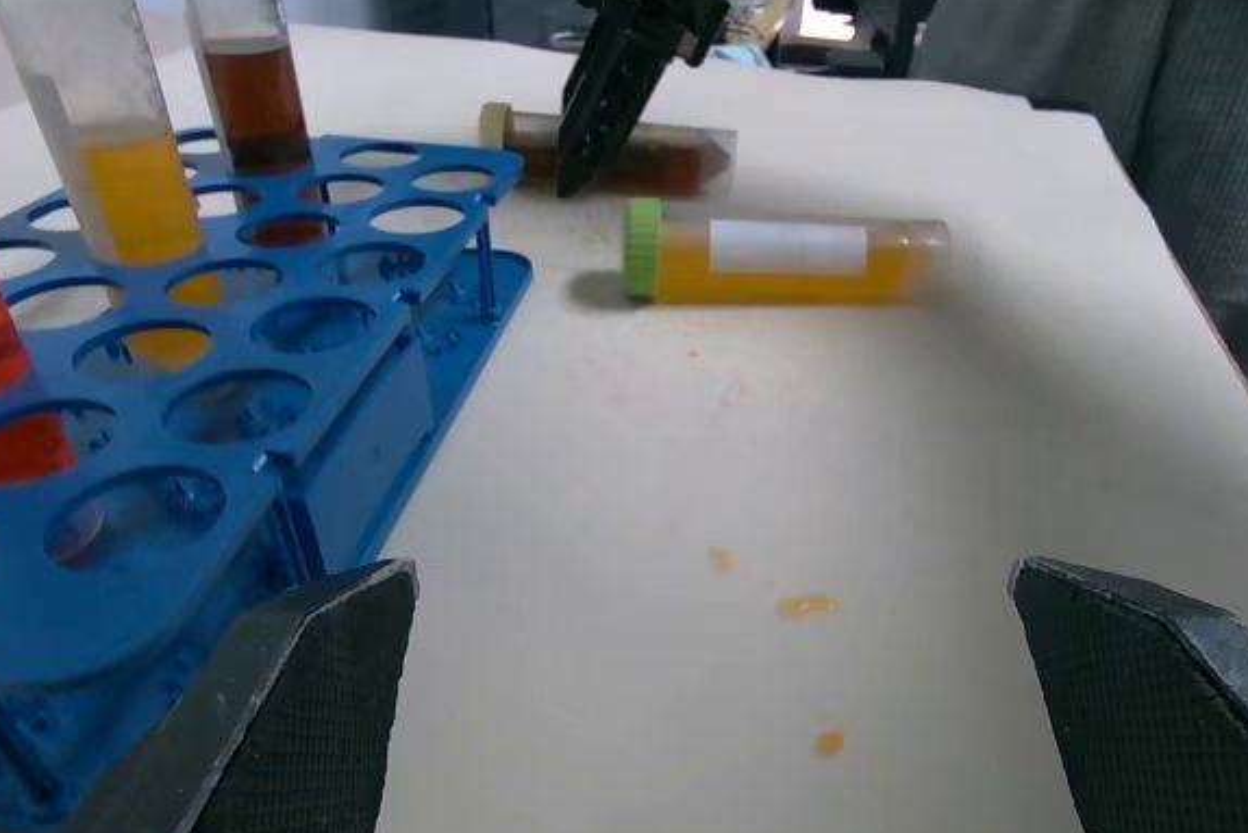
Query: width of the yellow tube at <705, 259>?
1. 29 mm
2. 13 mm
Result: 1
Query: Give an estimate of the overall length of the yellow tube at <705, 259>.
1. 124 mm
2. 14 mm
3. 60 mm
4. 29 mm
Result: 1
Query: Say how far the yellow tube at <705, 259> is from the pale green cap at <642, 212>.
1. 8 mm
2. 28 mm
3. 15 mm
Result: 2
